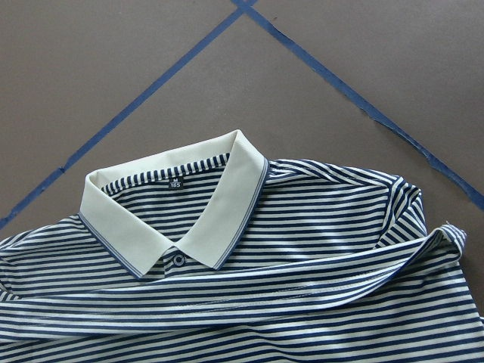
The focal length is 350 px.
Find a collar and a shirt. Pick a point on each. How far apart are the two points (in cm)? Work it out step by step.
Collar: at (134, 243), depth: about 31.6 cm
Shirt: at (206, 251), depth: about 30.4 cm
Offset in the image plane: about 6.6 cm
Depth offset = 31.6 - 30.4 = 1.2 cm
Straight-line distance = sqrt(offset in the image plane^2 + depth offset^2) = sqrt(6.6^2 + 1.2^2) = 6.7 cm
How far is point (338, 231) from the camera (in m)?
0.29
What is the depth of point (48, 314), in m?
0.31
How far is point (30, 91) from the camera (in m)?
0.41
